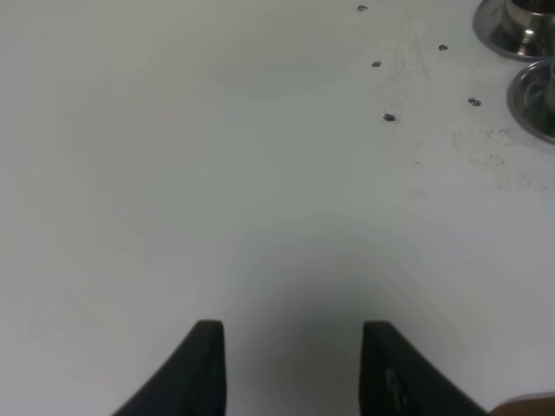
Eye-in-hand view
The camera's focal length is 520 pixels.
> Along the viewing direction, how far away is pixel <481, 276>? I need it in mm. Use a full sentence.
From where the picture was taken, pixel <481, 276> is about 358 mm away.
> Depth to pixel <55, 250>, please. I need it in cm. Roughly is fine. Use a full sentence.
Seen from the camera, pixel <55, 250> lies at a depth of 39 cm.
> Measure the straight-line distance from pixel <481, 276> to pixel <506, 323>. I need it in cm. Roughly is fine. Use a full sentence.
In the real scene, pixel <481, 276> and pixel <506, 323> are separated by 3 cm, point to point.
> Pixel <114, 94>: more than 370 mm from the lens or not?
Yep
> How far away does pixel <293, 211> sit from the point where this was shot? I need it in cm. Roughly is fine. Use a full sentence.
From where the picture was taken, pixel <293, 211> is about 39 cm away.
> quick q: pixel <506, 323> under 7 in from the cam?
Nope
